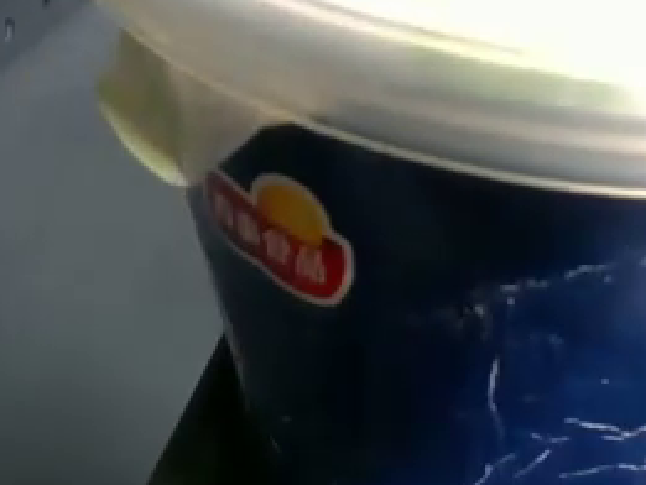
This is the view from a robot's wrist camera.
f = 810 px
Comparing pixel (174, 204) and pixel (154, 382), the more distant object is pixel (174, 204).
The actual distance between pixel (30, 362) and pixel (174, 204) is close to 9 centimetres.
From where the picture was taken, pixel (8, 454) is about 25 centimetres away.
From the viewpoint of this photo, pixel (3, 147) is 35 centimetres away.
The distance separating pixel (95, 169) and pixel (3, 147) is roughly 4 centimetres.
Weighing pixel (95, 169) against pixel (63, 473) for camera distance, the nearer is pixel (63, 473).
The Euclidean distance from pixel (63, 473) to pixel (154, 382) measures 4 centimetres.
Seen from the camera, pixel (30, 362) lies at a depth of 28 centimetres.
